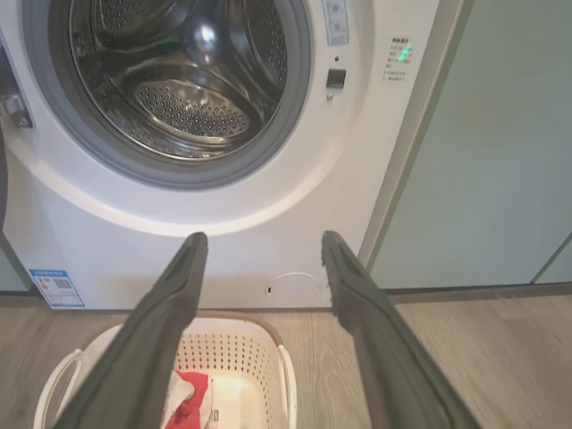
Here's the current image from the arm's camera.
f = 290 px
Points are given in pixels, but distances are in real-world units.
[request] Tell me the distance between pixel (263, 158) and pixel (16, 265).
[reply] Around 48.3 cm
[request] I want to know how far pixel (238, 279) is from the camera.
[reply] Around 55.8 cm
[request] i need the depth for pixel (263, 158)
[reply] Around 42.6 cm
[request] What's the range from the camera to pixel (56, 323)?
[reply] Around 58.0 cm
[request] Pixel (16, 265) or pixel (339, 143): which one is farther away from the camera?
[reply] Pixel (16, 265)
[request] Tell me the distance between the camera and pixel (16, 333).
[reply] Around 55.6 cm
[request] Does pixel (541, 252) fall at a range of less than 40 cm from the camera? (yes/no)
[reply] No
